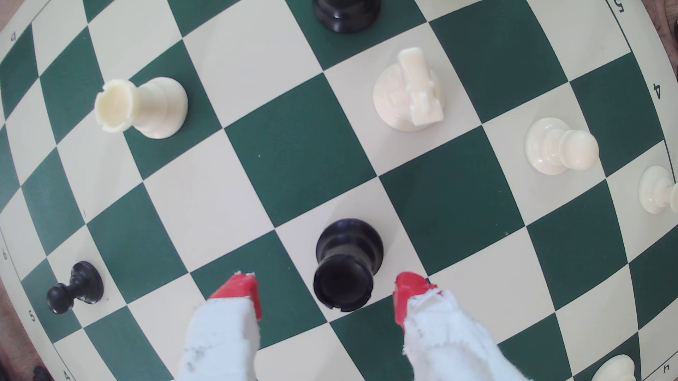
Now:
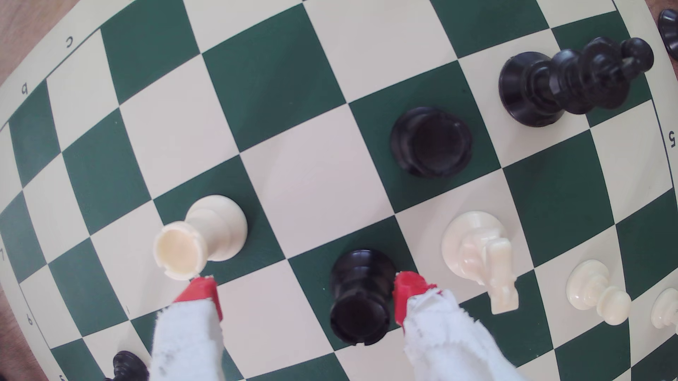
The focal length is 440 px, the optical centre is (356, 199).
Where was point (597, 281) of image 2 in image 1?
[556, 133]
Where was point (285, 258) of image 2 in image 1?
[223, 129]
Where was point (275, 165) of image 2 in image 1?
[212, 43]
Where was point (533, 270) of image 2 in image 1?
[481, 126]
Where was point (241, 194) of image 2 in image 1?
[183, 73]
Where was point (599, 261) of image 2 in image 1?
[558, 119]
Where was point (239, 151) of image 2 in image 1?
[182, 36]
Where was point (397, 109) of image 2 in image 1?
out of view
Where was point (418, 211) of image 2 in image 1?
[346, 67]
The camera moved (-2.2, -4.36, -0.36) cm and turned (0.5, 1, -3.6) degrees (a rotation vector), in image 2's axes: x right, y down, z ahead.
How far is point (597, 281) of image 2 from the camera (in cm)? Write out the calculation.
Same point in image 1: (556, 133)
Lens distortion: too large to triangulate
Depth ≈ 12.6 cm
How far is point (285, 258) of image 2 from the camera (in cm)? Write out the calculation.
Same point in image 1: (223, 129)
Lens distortion: too large to triangulate
Depth ≈ 13.8 cm
